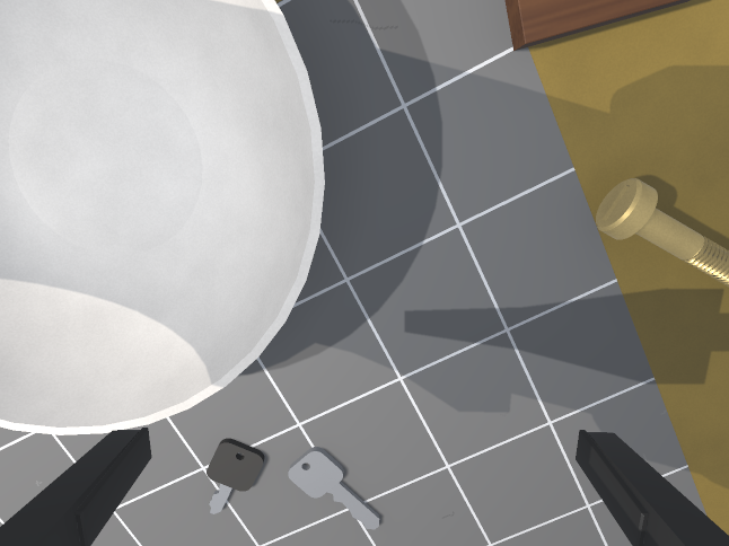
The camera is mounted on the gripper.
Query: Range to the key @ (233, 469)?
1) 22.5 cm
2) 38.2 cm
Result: 1
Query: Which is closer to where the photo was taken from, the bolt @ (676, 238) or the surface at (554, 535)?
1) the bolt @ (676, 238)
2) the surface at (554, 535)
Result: 1
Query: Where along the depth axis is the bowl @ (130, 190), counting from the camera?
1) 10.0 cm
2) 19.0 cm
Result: 2
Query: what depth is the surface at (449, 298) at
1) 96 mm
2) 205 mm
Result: 2
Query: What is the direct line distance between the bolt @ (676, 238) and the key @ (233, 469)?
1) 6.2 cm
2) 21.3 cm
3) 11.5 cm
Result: 2
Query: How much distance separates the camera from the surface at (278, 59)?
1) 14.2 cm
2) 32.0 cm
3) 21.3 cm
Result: 1
